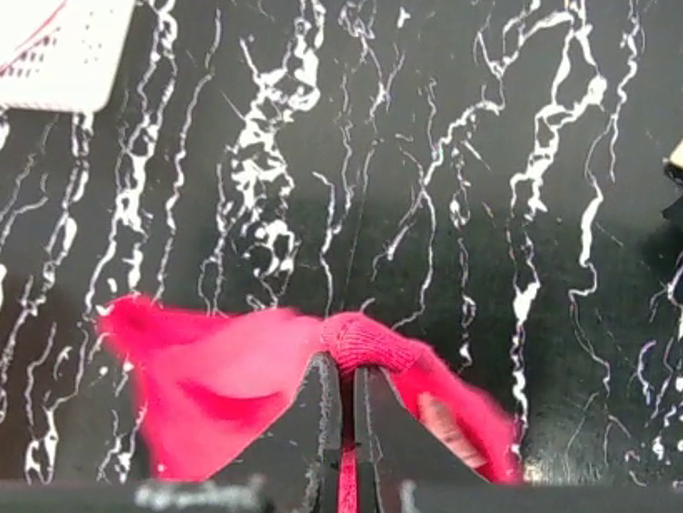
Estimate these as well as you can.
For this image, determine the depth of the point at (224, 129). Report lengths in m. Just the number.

0.535

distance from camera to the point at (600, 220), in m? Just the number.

0.444

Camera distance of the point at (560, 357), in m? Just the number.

0.428

